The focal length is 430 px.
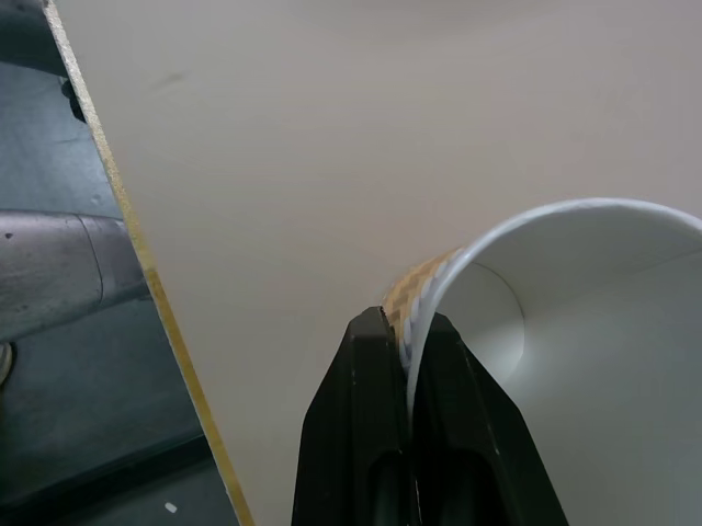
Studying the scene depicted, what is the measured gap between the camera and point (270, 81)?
0.152 metres

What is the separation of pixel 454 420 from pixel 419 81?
134 millimetres

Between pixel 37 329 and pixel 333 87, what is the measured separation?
288mm

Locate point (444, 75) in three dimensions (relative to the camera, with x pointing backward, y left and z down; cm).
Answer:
(-16.1, -3.7, -7.1)

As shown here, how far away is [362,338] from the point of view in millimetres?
74

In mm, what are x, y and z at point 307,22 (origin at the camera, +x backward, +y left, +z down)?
(-152, 13, -86)

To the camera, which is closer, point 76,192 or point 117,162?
point 117,162

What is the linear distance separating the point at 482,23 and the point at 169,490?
898mm

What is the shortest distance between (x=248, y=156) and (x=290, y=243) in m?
0.034

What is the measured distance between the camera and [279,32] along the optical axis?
15.1cm

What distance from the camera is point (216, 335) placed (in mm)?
154

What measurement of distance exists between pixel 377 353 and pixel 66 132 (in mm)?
931

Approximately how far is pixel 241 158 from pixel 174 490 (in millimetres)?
838

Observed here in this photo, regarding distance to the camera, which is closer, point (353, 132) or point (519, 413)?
point (519, 413)

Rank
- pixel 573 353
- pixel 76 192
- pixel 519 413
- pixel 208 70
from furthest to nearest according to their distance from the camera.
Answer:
1. pixel 76 192
2. pixel 208 70
3. pixel 573 353
4. pixel 519 413

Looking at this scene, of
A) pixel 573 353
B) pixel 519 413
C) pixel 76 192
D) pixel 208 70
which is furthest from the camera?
pixel 76 192

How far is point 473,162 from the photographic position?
0.166 metres

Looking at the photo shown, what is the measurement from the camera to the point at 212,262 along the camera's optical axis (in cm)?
15.3

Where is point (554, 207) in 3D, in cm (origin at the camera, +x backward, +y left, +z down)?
(-6.2, -3.0, -0.8)

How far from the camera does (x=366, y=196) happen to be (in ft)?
0.524

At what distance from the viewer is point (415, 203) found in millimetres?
163

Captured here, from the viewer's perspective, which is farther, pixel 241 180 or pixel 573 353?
pixel 241 180

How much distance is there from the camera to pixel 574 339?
0.119m
